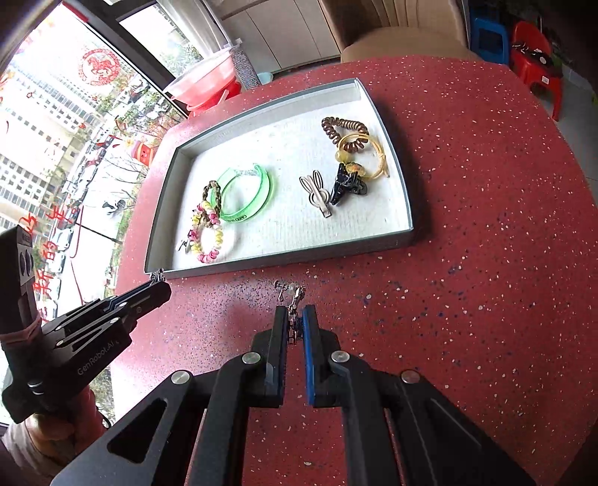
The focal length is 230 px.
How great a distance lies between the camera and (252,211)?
235 mm

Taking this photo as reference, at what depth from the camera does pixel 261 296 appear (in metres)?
0.21

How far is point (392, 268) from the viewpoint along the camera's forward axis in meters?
0.17

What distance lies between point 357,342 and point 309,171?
0.565 feet

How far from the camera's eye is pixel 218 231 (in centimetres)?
22.4

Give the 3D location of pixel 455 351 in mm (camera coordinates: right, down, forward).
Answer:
(126, 75, 134)

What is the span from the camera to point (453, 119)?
18.5 cm

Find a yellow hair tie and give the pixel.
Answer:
(370,157)

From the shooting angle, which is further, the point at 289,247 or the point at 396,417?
the point at 289,247

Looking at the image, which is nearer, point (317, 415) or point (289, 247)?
point (317, 415)

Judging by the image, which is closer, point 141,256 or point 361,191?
point 361,191

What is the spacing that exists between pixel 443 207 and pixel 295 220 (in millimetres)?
140

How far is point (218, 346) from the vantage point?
213 millimetres

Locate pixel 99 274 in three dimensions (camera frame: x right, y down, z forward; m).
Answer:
(-1.820, 0.188, 1.596)

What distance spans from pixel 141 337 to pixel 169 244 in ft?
0.47

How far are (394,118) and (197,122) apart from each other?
37.6 cm

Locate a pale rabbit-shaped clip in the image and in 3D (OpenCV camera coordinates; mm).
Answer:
(318, 194), at (24, -57, 212)

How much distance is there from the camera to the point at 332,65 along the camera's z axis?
0.29 m

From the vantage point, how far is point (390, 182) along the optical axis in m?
0.19

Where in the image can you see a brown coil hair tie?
[342,129]
